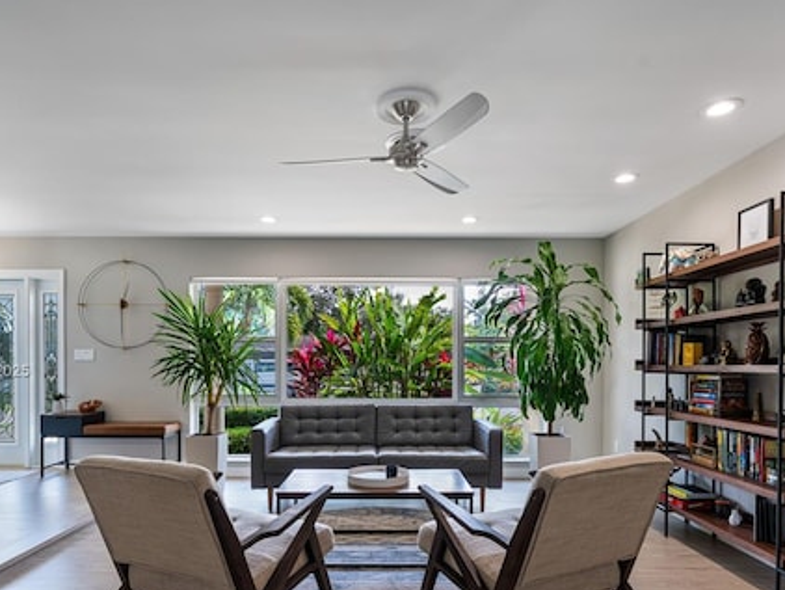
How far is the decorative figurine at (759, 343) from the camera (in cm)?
314.2
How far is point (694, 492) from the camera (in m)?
3.715
